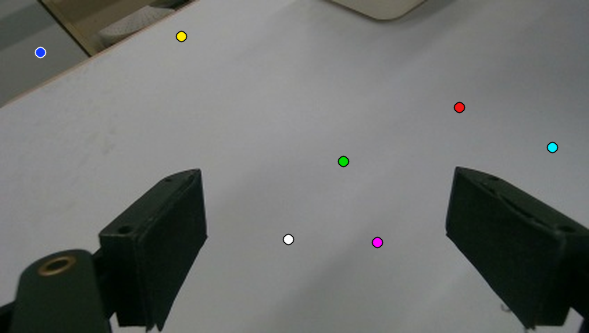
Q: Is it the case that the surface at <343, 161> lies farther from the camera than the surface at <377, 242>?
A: Yes
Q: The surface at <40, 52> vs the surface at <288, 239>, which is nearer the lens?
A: The surface at <288, 239>
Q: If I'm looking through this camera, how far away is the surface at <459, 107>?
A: About 196 millimetres
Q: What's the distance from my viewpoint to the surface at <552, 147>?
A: About 165 millimetres
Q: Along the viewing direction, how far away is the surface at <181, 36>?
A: About 345 millimetres
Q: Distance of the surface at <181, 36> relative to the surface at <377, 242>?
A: About 318 millimetres
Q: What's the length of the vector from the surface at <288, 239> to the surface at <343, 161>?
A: About 60 millimetres
